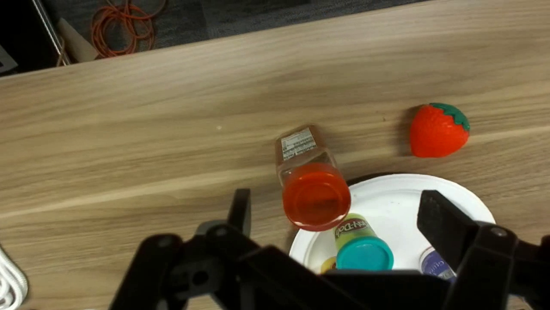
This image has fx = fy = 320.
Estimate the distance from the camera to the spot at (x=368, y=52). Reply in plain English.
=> As far as I can tell, the spot at (x=368, y=52) is 27.0 centimetres from the camera.
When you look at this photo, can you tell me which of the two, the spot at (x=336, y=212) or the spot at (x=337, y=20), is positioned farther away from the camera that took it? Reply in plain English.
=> Between the spot at (x=336, y=212) and the spot at (x=337, y=20), the one lying at greater depth is the spot at (x=337, y=20).
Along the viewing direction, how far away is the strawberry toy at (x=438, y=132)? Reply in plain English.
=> The strawberry toy at (x=438, y=132) lies at roughly 25.5 centimetres from the camera.
